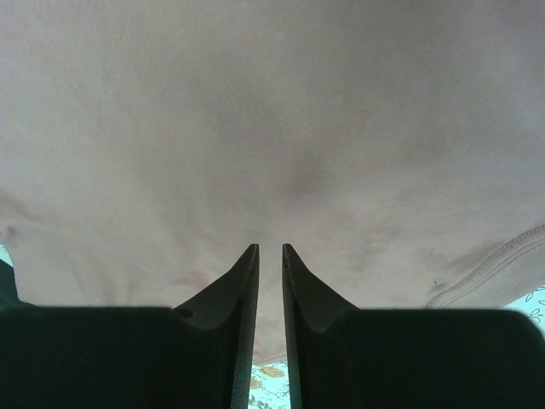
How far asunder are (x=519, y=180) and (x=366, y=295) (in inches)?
4.23

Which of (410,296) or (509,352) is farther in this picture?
(410,296)

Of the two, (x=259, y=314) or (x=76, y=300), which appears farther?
(x=76, y=300)

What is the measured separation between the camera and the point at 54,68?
0.158m

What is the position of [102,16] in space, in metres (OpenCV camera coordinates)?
(-0.072, -0.081, 0.139)

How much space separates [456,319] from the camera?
33mm

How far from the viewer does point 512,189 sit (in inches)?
6.01

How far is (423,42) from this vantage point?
124 mm

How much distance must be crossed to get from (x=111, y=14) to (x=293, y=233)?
0.136m

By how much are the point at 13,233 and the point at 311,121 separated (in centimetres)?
23.7

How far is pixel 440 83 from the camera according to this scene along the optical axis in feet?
0.430

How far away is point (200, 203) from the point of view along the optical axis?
0.193m

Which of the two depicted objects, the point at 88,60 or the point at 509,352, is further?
the point at 88,60

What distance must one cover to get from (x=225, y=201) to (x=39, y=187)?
0.124 m

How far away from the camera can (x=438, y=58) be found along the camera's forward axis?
0.414 ft

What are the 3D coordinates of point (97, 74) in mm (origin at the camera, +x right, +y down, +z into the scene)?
(-82, -63, 156)

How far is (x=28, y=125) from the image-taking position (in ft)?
0.597

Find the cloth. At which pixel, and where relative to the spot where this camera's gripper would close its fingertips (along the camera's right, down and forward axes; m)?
(272,128), offset (0.001, -0.056, 0.007)
